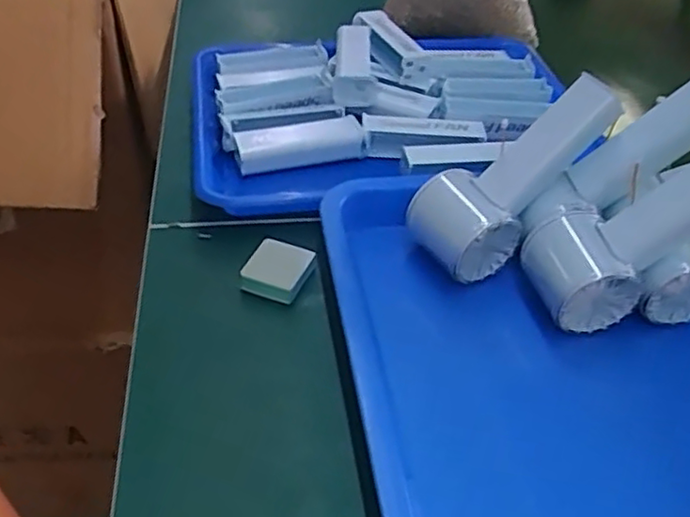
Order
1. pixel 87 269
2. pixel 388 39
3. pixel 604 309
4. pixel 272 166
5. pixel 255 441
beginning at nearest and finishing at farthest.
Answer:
1. pixel 255 441
2. pixel 604 309
3. pixel 272 166
4. pixel 388 39
5. pixel 87 269

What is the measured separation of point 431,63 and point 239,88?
17.3 centimetres

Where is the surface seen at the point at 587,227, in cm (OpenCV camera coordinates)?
(15.1, -2.0, 41.6)

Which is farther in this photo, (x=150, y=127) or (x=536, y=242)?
(x=150, y=127)

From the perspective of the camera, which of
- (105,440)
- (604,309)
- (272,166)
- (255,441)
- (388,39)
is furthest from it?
(105,440)

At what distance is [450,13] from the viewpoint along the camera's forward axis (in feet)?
2.34

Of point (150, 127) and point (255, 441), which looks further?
point (150, 127)

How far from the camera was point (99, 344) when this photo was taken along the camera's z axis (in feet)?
2.60

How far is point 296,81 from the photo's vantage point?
588 millimetres

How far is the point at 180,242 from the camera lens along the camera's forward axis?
47.9 centimetres

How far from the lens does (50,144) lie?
1.753 ft

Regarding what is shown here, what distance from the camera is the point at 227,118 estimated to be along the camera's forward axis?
0.53 metres

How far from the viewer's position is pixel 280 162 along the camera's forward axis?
527 millimetres

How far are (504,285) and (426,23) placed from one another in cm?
41.7

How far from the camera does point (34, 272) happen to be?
74.2cm

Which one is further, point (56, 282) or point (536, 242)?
point (56, 282)

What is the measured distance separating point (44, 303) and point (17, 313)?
4.1cm

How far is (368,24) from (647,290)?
1.229 feet

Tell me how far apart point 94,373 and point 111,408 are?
0.07 metres

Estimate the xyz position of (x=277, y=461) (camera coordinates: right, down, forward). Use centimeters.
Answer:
(-3.5, 10.6, 34.7)

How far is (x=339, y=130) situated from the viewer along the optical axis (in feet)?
1.77

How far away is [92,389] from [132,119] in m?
0.39

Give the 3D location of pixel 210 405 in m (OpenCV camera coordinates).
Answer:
(-0.077, 0.084, 0.379)
